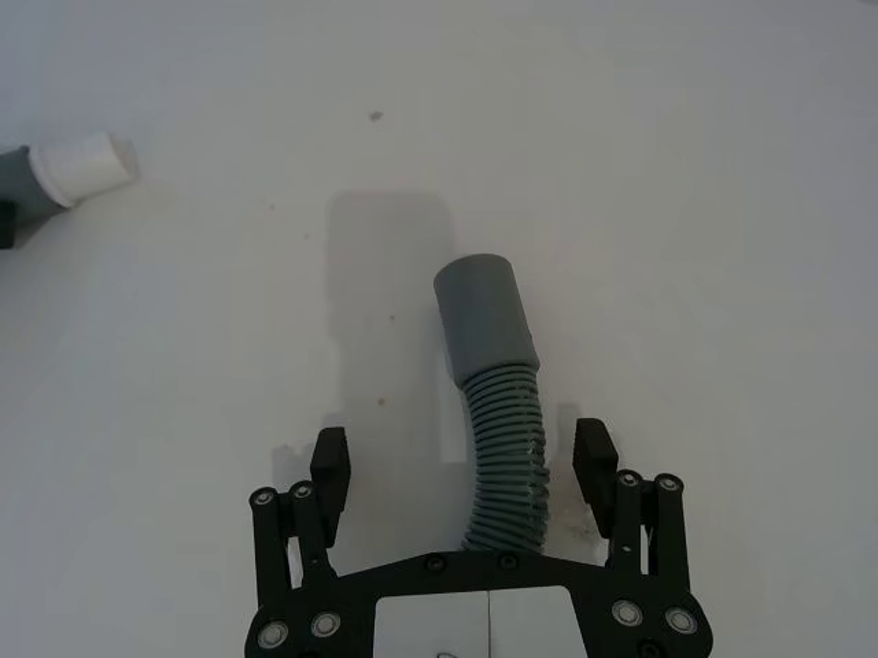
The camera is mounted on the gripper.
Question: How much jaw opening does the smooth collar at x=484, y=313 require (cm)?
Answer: 2.7

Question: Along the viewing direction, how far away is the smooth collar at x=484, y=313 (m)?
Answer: 0.169

